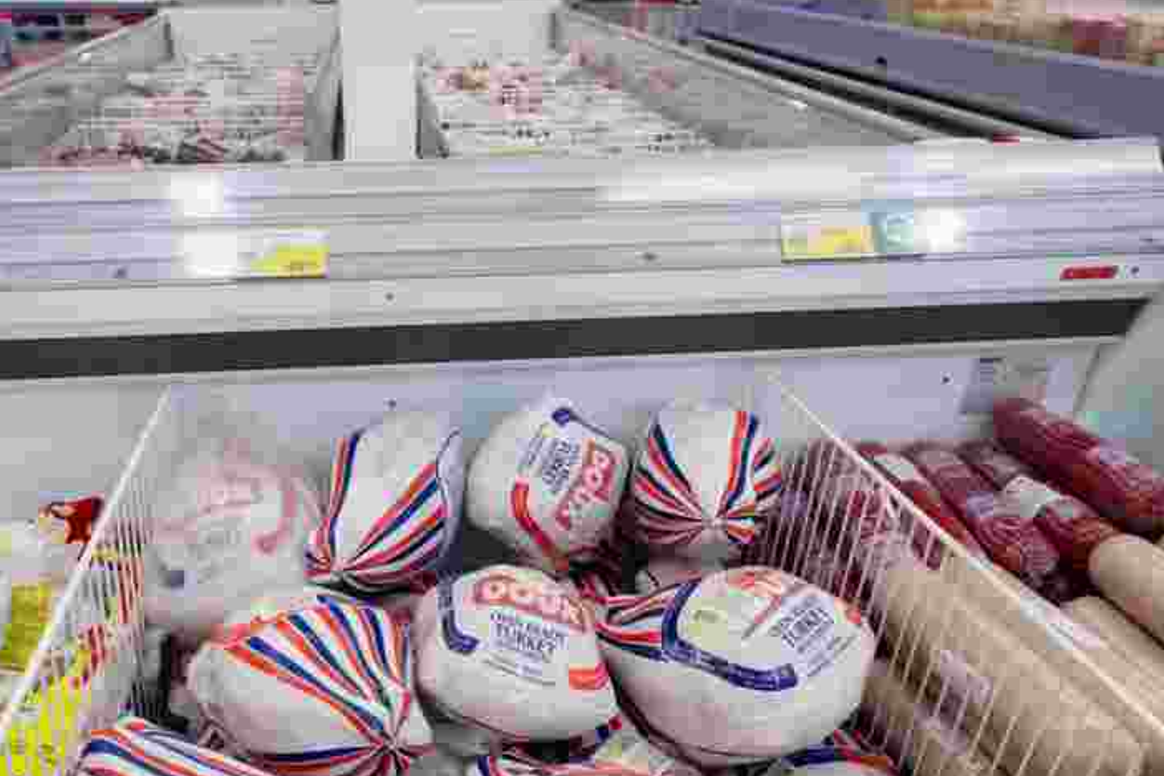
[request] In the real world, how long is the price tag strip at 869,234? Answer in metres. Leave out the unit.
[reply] 0.25
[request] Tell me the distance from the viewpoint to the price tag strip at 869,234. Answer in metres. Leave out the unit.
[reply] 1.44
